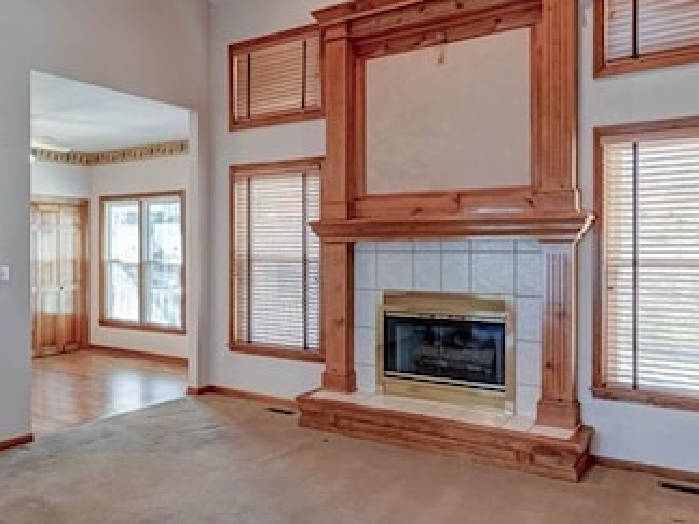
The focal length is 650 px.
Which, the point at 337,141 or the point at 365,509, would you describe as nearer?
the point at 365,509

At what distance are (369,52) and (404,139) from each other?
770 mm

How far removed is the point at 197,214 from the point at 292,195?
0.96 meters

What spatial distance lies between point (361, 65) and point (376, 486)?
3.22 m

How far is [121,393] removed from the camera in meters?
6.13

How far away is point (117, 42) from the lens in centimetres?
507

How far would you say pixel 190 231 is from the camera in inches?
242

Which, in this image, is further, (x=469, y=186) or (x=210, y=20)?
(x=210, y=20)

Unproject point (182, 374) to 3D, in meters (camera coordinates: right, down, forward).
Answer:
(-1.95, 1.30, 7.35)

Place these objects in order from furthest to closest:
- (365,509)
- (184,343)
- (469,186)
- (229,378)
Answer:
1. (184,343)
2. (229,378)
3. (469,186)
4. (365,509)

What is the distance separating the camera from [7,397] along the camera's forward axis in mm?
4252

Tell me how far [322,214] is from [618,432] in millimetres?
2568

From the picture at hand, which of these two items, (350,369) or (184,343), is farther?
(184,343)

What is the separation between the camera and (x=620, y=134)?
181 inches

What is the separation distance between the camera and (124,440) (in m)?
4.56

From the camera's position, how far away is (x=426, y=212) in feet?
16.6

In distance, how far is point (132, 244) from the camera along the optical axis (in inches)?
344

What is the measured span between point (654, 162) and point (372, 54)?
2.12m

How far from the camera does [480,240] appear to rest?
503cm

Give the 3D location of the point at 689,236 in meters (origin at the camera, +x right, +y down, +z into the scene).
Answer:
(1.99, -0.16, 4.47)

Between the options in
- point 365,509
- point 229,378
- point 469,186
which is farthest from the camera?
point 229,378

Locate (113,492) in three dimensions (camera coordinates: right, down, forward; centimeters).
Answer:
(-136, 133, 357)

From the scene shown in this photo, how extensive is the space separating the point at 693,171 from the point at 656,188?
8.1 inches
